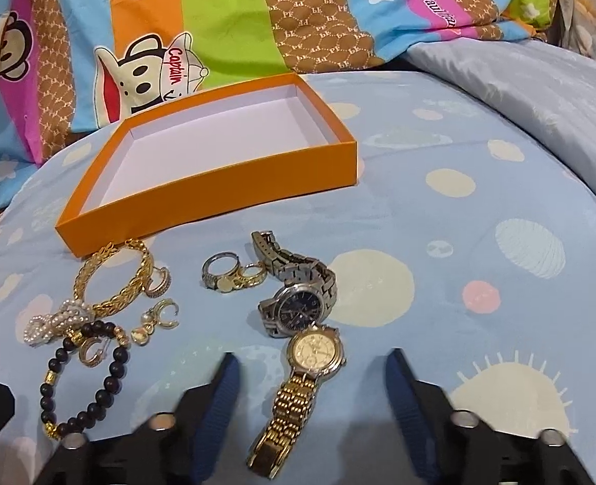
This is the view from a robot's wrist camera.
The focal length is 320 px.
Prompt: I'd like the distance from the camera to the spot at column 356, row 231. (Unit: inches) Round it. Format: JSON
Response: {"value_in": 7}

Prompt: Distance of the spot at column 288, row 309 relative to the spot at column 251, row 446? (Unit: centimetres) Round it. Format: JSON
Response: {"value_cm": 6}

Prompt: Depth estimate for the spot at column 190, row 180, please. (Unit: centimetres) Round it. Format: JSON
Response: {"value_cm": 18}

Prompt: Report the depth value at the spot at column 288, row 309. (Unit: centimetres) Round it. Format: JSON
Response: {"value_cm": 13}

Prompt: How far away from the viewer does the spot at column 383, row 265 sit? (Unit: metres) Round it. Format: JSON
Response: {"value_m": 0.15}

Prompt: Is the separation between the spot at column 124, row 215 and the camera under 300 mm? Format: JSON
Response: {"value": true}

